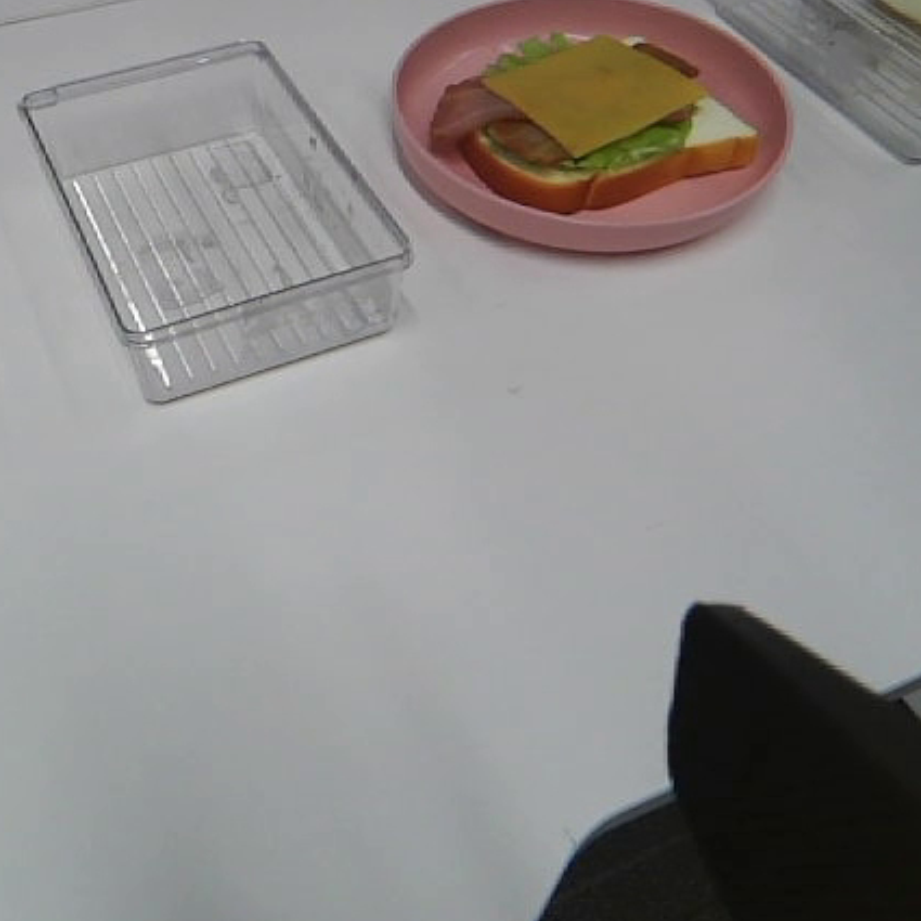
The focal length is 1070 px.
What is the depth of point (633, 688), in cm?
38.5
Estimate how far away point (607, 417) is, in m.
0.468
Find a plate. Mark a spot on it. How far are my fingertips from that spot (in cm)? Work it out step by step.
Where the fingertips would meet: at (312, 684), depth ≈ 12.1 cm
Plate: at (469, 40), depth ≈ 63.2 cm
Ahead = object depth − fingertip depth = 63.2 − 12.1 = 51.1 cm
Right of the fingertips ≈ 9.2 cm
Down from the fingertips ≈ -24.5 cm
Distance = √(ahead² + right² + down²) = √(51.1² + 9.2² + (-24.5)²) = 57.4 cm
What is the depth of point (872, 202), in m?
0.562
